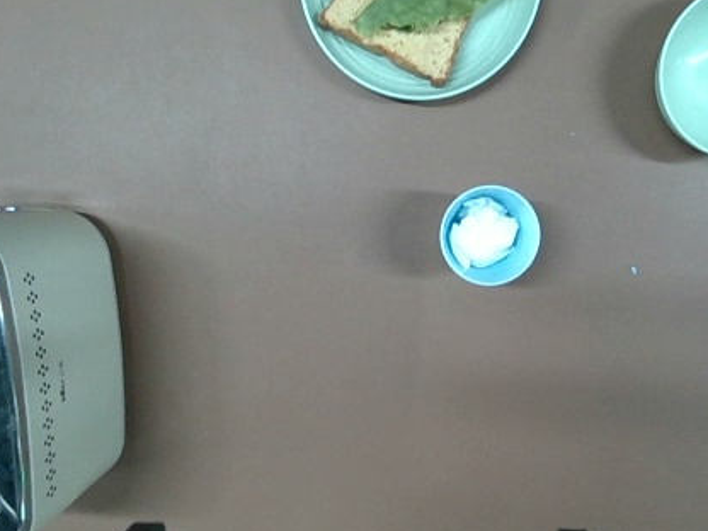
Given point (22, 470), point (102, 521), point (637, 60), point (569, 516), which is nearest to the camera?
point (22, 470)

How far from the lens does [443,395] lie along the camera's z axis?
60.7 centimetres

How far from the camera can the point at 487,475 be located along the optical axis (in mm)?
611

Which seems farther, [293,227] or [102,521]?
[102,521]

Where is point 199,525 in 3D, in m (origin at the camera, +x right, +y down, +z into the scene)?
(-0.151, 0.255, 0.641)

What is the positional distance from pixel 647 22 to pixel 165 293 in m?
0.487

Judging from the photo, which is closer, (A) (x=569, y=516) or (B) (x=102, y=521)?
(A) (x=569, y=516)

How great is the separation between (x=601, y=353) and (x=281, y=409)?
303mm

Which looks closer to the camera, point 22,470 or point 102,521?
point 22,470

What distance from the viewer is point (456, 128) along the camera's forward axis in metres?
0.583

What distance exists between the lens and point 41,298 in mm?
487

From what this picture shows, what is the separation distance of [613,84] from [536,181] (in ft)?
0.343

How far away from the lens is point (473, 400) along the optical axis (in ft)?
1.985

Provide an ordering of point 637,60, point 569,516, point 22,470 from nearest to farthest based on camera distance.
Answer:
point 22,470 < point 637,60 < point 569,516

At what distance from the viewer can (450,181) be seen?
1.928ft

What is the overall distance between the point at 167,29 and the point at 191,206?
0.499ft

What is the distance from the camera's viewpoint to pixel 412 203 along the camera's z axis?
1.944 ft

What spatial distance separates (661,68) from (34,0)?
1.733ft

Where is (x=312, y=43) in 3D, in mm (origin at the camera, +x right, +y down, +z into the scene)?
(-35, -190, 587)

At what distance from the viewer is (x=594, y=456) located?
0.599 meters

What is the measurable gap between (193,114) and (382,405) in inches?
12.29

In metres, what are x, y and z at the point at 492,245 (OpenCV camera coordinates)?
(0.119, -0.016, 0.561)

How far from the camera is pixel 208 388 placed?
2.055 ft
